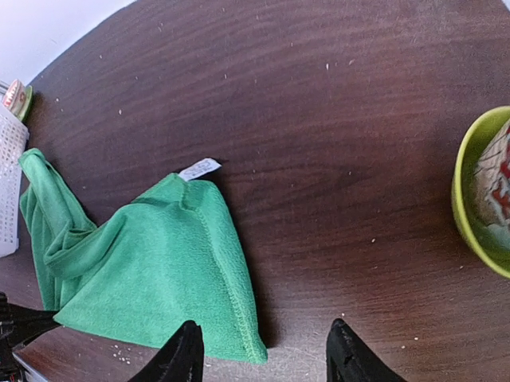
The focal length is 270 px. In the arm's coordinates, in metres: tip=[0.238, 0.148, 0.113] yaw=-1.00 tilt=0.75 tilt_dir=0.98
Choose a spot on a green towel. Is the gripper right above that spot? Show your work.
Green towel: at (163, 264)
Where the gripper would land: (313, 295)
Gap right in the picture ≈ -0.127 m
Gap up in the picture ≈ 0.024 m
Picture right, in the arm's axes = (cos(yaw), sin(yaw)) = (cos(-1.00), sin(-1.00)) = (0.540, -0.841)
Picture up, in the arm's axes = (-sin(yaw), cos(yaw)) = (0.841, 0.540)
Move = gap right × picture right + gap up × picture up = -0.127 × (0.540, -0.841) + 0.024 × (0.841, 0.540) = (-0.048, 0.120) m
Target = tip + move = (0.238, 0.148) + (-0.048, 0.120) = (0.190, 0.268) m
Distance to move = √((-0.048)² + 0.120²) = 0.129 m
Lined up (within 0.02 m)? 0.129 ≥ 0.02, so no
